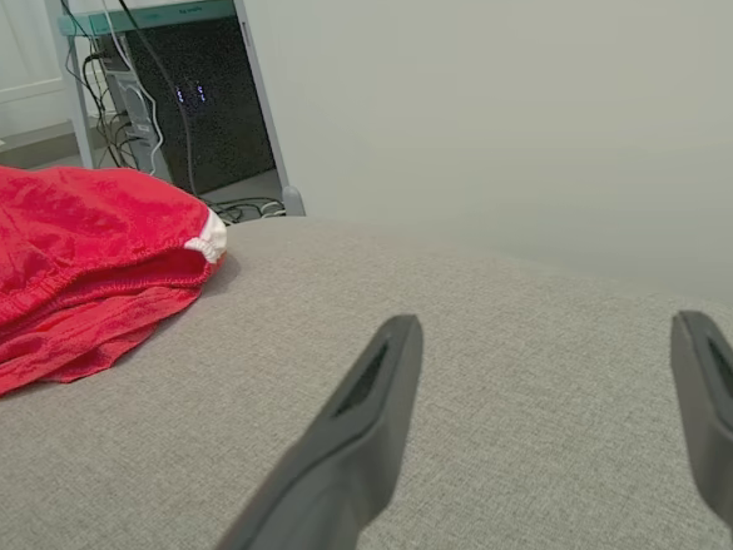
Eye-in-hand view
Of the spot at pixel x=371, y=0 and the spot at pixel x=140, y=248, the one with the larger depth is the spot at pixel x=371, y=0.
The z-distance from the camera to the spot at pixel x=157, y=455 is 32.9 centimetres.
In camera coordinates, the spot at pixel x=10, y=40 has a depth of 223.6 centimetres.
Taking depth into account, the spot at pixel x=109, y=152 and the spot at pixel x=371, y=0 are 123.9 centimetres apart.
Measured from the camera, the farther of the spot at pixel x=179, y=368 and the spot at pixel x=109, y=152 is the spot at pixel x=109, y=152.
In the real scene, the spot at pixel x=10, y=40 and the spot at pixel x=157, y=455 are separated by 229.3 centimetres, point to point.
